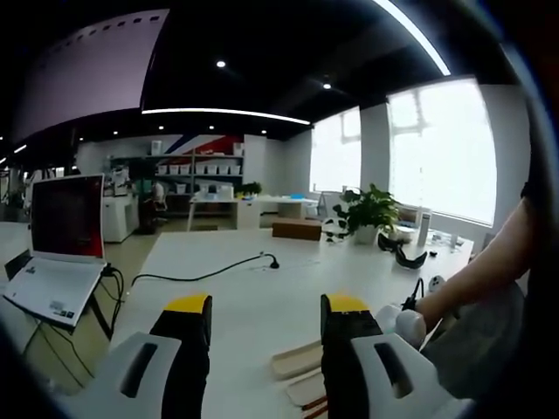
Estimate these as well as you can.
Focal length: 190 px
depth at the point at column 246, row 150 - 6.6 metres.
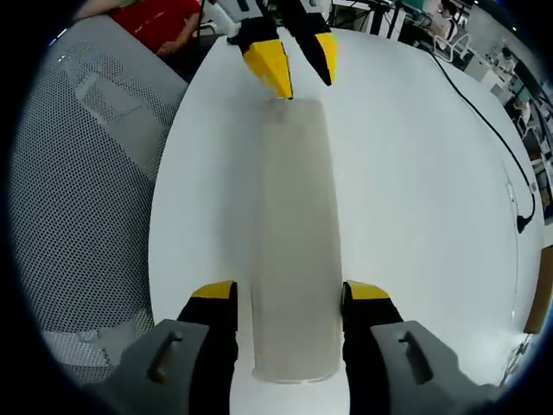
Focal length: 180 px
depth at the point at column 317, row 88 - 0.2 metres.
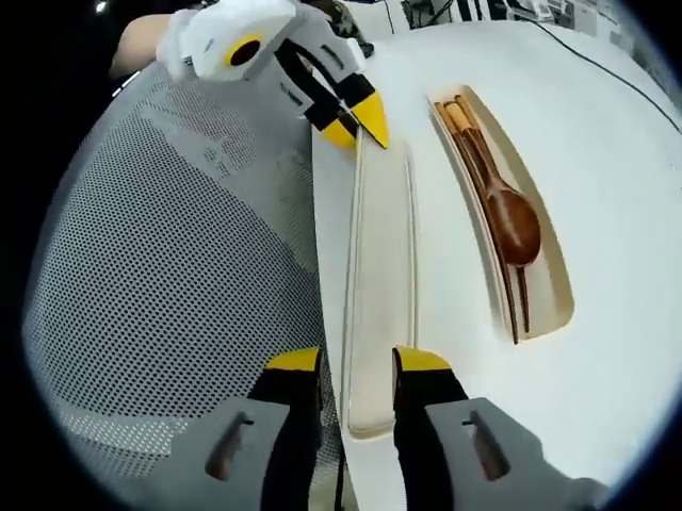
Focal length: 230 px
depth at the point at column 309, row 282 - 0.2 metres.
